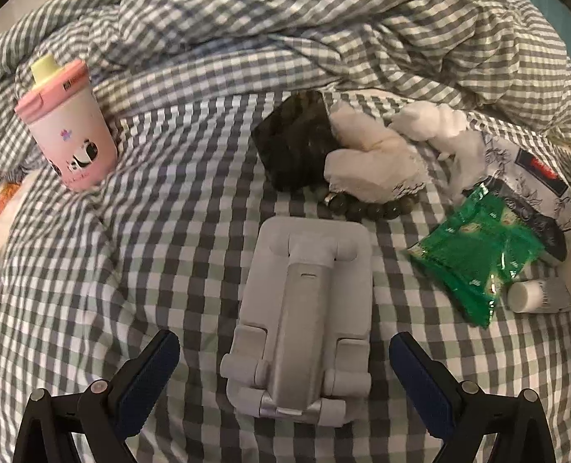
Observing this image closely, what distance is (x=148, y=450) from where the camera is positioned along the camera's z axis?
0.078 meters

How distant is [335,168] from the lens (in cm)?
15.0

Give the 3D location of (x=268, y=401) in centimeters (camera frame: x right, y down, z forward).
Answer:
(-0.7, 6.6, 8.4)

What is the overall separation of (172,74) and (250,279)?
0.261 meters

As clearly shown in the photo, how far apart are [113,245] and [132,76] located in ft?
0.741

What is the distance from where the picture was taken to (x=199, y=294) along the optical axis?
0.130 m

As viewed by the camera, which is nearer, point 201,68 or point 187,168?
point 187,168

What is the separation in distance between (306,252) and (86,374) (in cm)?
14.9

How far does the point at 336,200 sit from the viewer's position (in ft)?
0.522

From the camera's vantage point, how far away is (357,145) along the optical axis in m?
0.155

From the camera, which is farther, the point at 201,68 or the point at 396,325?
the point at 201,68

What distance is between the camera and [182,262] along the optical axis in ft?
0.463

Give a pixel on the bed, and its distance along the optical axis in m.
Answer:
(107, 267), 0.142 m

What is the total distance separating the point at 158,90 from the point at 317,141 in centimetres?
21.7

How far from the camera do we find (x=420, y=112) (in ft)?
0.586

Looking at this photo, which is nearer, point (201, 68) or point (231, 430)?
point (231, 430)

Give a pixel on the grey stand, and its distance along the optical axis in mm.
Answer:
(306, 308), 102 mm

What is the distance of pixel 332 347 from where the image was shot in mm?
101

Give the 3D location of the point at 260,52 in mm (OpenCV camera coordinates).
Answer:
(-28, -208, 241)
